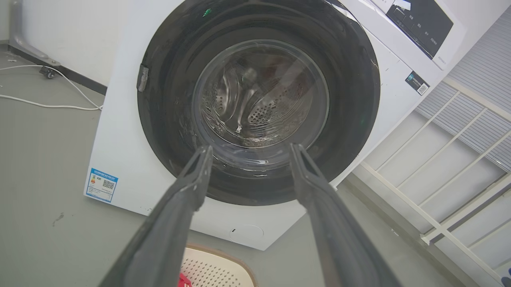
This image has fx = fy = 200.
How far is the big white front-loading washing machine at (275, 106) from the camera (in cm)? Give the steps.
True size ≈ 61.9 cm
Edge pixels: (114, 64), (386, 135)
Size in the image = √((386 - 114)² + (135 - 64)²) = 281 px
Distance = focal length × true size / size in the image = 200 × 61.9 / 281 = 44.1 cm
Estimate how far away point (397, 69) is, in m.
0.406
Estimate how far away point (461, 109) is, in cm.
132.3
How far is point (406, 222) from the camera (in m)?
1.580
